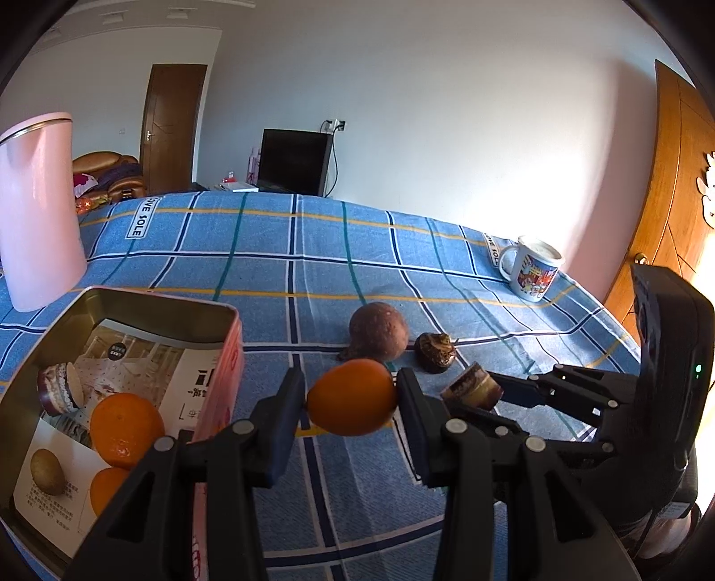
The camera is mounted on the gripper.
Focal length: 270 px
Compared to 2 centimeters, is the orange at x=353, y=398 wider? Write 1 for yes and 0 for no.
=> 1
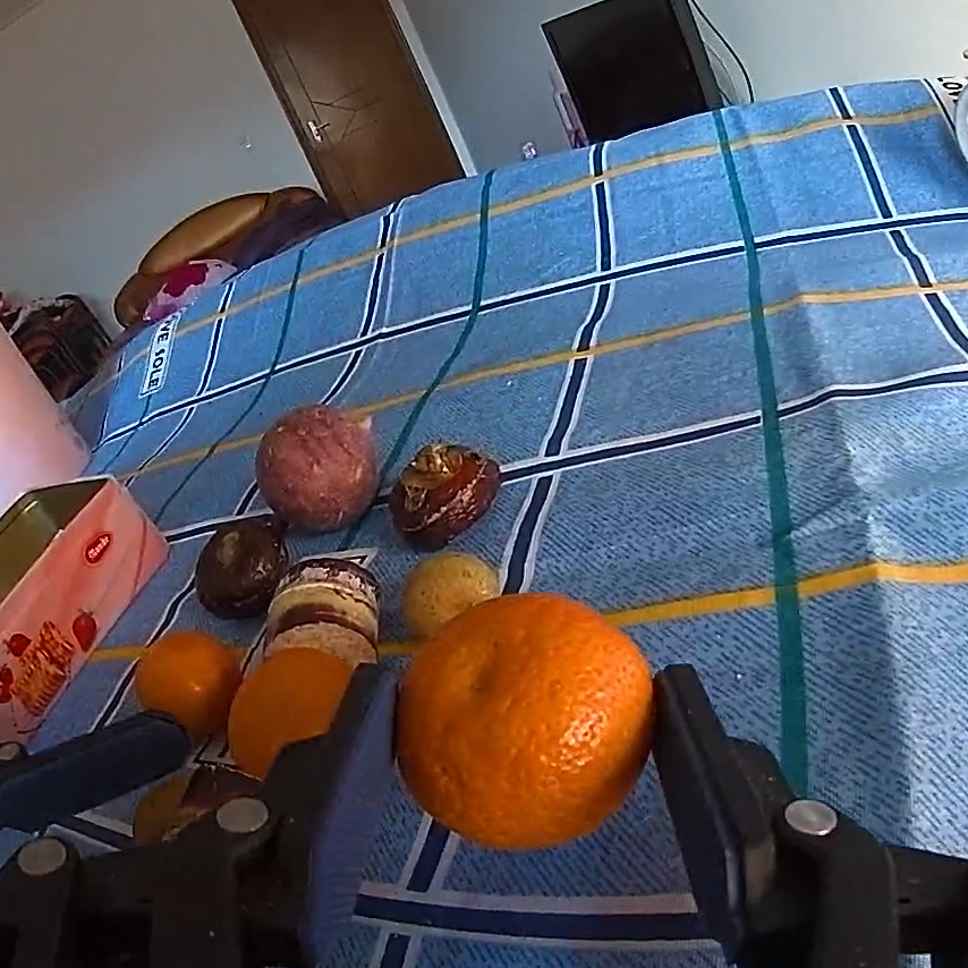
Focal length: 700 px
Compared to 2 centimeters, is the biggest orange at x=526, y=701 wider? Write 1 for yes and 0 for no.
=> 1
